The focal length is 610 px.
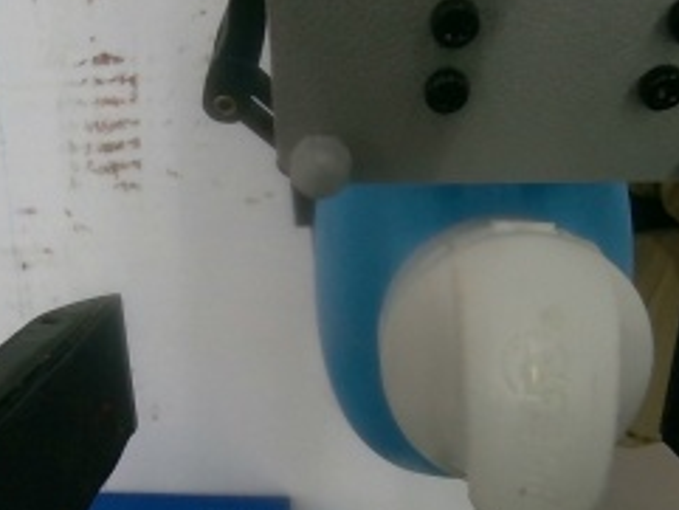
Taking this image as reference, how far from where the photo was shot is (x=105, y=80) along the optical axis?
32.7 cm

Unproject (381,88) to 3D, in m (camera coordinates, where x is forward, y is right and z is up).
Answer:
(0.066, 0.004, 0.018)

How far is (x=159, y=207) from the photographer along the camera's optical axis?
1.111 feet

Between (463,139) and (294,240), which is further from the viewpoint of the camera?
(294,240)

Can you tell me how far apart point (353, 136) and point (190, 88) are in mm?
279

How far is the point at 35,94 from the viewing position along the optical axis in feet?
1.078

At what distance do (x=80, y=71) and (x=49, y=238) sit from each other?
0.093 metres

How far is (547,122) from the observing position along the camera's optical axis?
69 mm

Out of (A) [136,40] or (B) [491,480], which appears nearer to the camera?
(B) [491,480]

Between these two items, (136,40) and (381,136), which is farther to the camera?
(136,40)

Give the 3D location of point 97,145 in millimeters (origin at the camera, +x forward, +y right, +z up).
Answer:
(333, -131, 59)

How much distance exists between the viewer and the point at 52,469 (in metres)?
0.073

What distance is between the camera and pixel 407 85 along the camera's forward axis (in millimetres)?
66

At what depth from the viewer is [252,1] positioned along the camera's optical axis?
11.7 cm

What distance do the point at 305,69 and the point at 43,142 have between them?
0.314 m

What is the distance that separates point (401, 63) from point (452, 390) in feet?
0.125

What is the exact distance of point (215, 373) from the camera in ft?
1.172

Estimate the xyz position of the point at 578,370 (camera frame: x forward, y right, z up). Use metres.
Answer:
(0.067, 0.027, -0.013)

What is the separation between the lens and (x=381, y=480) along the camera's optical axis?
1.209ft

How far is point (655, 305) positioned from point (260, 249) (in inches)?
11.59

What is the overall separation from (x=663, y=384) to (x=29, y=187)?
1.410 ft
